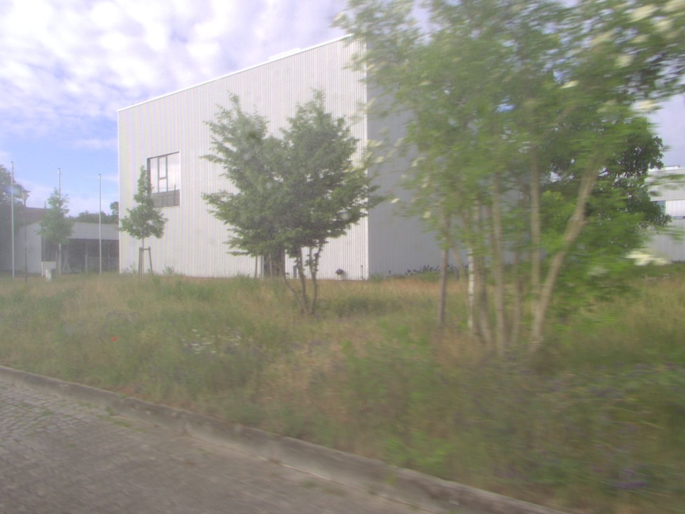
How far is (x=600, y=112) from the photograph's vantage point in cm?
389

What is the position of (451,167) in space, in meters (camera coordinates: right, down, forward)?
(1.08, -0.86, 4.84)

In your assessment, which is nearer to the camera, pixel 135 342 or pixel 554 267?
pixel 554 267

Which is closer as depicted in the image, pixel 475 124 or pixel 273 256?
pixel 475 124

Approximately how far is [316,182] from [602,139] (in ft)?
20.2

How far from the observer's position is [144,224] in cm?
2438

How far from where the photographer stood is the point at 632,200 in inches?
140

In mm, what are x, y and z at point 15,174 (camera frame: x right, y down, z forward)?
(-41475, -10084, 57284)

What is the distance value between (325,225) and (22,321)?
5709mm

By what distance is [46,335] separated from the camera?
7.31 metres

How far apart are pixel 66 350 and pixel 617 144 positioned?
22.1 ft

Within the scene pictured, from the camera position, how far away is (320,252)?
30.3 feet

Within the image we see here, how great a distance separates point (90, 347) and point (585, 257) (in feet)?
19.4

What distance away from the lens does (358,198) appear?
9.34m

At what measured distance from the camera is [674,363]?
5517mm

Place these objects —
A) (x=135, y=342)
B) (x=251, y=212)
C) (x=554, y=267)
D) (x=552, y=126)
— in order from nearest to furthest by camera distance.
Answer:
(x=554, y=267), (x=552, y=126), (x=135, y=342), (x=251, y=212)

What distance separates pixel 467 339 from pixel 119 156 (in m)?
42.9

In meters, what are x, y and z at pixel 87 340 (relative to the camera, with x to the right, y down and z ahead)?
(-3.58, 1.12, 6.41)

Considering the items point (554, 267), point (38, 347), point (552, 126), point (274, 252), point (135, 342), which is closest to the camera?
point (554, 267)

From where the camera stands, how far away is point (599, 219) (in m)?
3.72

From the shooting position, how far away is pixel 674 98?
11.4ft

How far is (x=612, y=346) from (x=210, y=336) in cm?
459

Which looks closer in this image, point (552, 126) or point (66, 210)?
point (552, 126)
